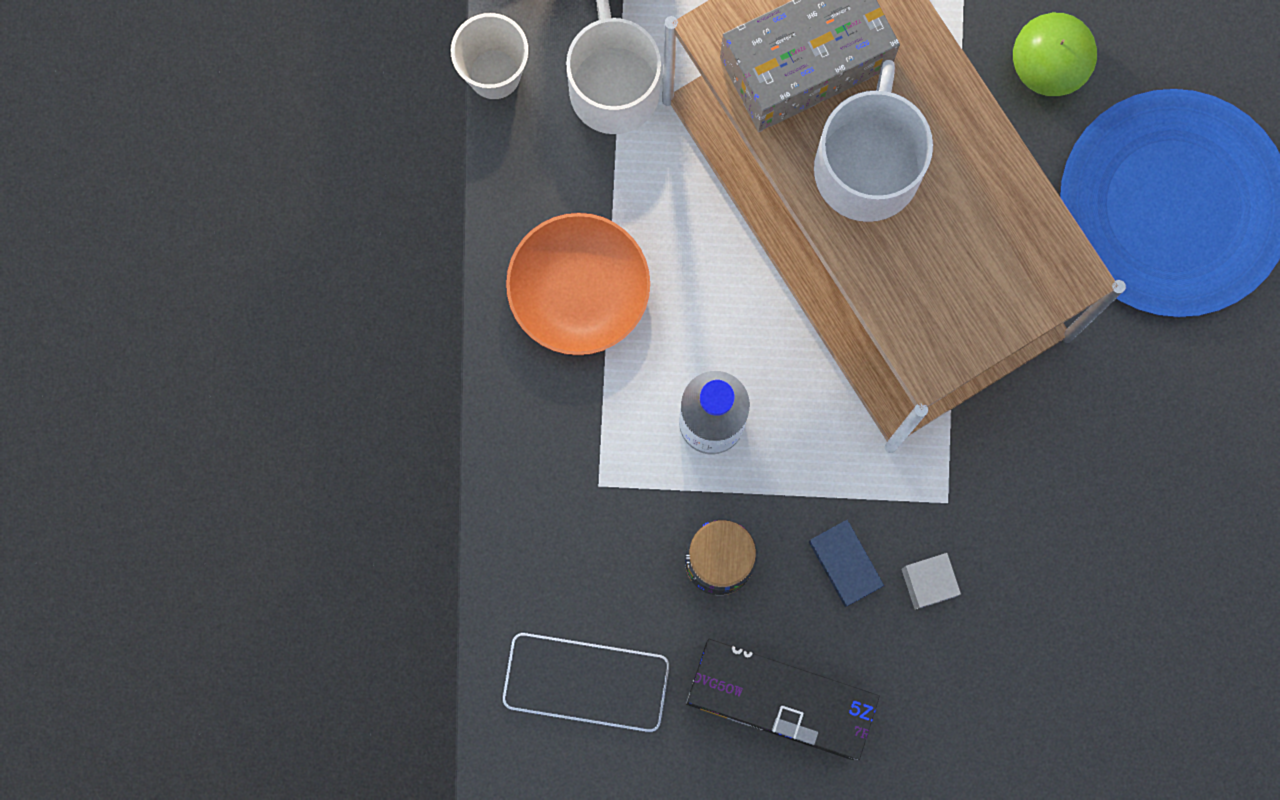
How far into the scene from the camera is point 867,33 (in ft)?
6.67

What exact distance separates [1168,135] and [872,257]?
0.43 metres

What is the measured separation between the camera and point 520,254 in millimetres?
2313

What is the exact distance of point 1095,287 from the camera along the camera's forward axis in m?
2.08

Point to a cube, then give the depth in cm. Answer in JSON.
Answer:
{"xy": [931, 581], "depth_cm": 225.6}

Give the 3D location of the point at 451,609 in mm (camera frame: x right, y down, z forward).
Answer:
(-225, 250, 2952)

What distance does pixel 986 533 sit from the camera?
2.30m

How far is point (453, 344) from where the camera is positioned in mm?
2998

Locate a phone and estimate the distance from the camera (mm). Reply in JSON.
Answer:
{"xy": [586, 682], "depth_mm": 2274}

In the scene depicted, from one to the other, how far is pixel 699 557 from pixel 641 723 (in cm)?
17.8

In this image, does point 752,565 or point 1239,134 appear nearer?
point 752,565

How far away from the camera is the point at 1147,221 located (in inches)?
92.15

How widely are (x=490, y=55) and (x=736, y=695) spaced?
657mm

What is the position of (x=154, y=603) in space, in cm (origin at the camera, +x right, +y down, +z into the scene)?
(-58.0, 24.3, 295.3)

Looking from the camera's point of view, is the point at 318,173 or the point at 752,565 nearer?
the point at 752,565

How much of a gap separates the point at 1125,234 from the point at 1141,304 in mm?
72

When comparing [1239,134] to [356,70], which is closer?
[1239,134]

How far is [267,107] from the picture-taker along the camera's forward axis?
3.04 meters

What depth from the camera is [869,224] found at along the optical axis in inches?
82.07
